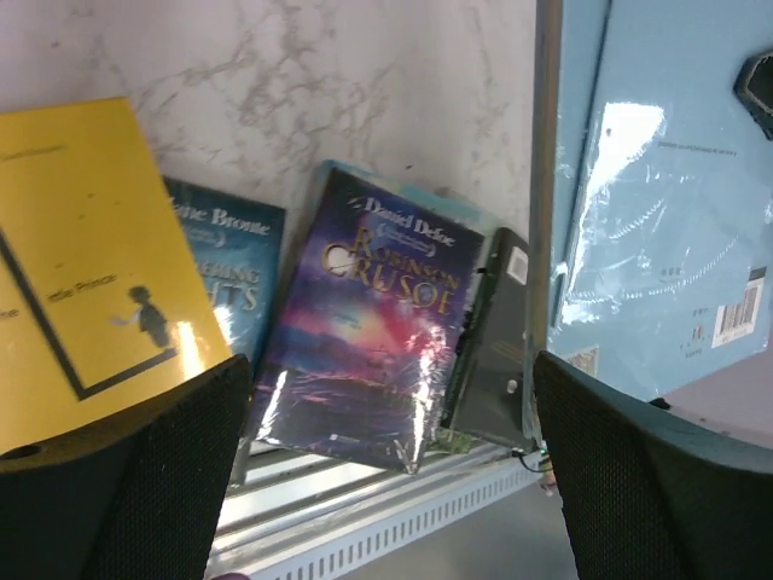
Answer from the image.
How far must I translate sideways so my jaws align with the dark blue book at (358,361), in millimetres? Left by 26 millimetres
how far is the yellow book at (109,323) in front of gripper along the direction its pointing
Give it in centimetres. 8.7 centimetres
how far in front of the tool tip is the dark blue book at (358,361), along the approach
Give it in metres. 0.117 metres
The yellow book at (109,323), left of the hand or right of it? Left
